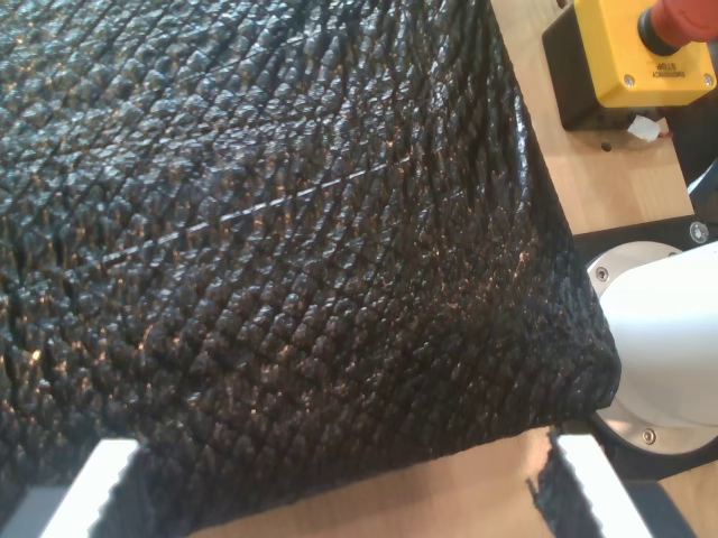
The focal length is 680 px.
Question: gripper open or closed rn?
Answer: It's open, with the two fingers well apart.

Question: Give an estimate of the distance between the wooden table at 611,168 and the point at 140,165. Measure in mm.
Answer: 306 millimeters

Question: How far off is the wooden table at 611,168 from whoever took this picture (mm)?
Answer: 438 millimeters

Question: What's the camera's distance to the mat at 279,225 (mm)?
Answer: 259 millimeters

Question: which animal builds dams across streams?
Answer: Beavers build dams across streams.

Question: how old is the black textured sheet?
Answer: Can't tell from a photo.

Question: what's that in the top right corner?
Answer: It's an emergency stop button.

Question: Guess how far the yellow emergency-stop box at 645,52 is from the lens. Measure in mm.
Answer: 392 millimeters

